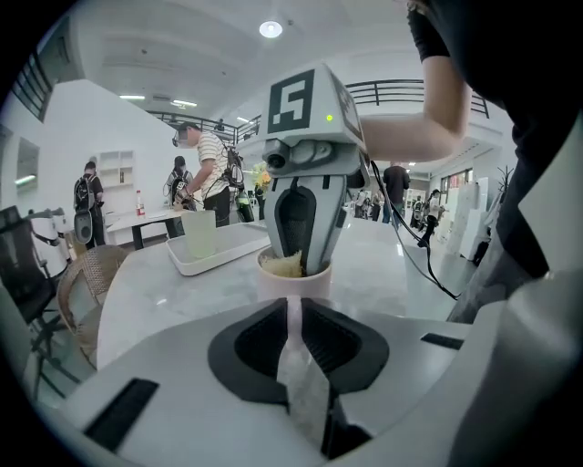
Estimate the camera's range to the surface at (203, 264).
a: 0.254 metres b: 0.131 metres
Answer: a
Estimate the distance between the camera and the surface at (277, 233).
a: 0.239 metres b: 0.147 metres c: 0.056 metres d: 0.091 metres
Answer: b
Say which is nearer to the lens: the cup near (293, 283) or the surface at (260, 316).
a: the cup near (293, 283) b: the surface at (260, 316)
Answer: b
Say whether the surface at (209, 142) is located less than 0.6 metres from the camera that shot this.
a: Yes b: No
Answer: b
Is the surface at (399, 326) nearer the camera than the surface at (219, 300) is?
a: No b: Yes
Answer: b
